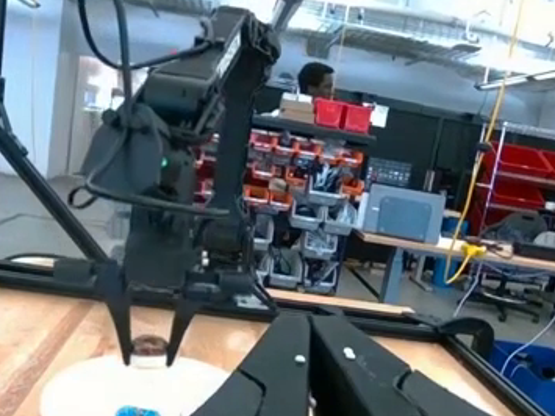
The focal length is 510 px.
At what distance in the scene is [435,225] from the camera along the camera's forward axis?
2325 millimetres

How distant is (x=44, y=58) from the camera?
4.638m

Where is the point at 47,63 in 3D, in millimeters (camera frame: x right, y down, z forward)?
(-2119, -1327, 4641)

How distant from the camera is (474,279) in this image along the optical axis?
3563 mm

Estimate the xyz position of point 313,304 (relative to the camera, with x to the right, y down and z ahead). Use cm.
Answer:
(6.0, 16.3, 84.5)

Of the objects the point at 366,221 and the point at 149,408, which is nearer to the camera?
the point at 149,408

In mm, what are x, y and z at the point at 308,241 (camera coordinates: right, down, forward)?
(141, 156, 2304)

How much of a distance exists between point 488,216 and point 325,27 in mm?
2458

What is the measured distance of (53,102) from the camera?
183.95 inches

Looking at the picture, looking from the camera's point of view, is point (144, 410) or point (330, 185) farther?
point (330, 185)

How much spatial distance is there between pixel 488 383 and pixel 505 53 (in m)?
5.074

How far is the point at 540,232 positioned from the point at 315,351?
3.075 meters

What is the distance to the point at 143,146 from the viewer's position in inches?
15.35

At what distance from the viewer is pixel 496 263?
234.7 centimetres

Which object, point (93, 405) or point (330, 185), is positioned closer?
point (93, 405)

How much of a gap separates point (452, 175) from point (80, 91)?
346.5cm

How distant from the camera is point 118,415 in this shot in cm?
41.6

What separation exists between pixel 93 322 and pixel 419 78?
16.145ft

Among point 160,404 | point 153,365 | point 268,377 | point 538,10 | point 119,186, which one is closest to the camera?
point 268,377

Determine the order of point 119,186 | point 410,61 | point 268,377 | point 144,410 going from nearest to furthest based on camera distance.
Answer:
1. point 268,377
2. point 119,186
3. point 144,410
4. point 410,61

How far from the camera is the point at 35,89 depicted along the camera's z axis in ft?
15.196

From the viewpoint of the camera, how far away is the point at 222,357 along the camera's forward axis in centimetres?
61.5

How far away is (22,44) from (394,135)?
3417mm
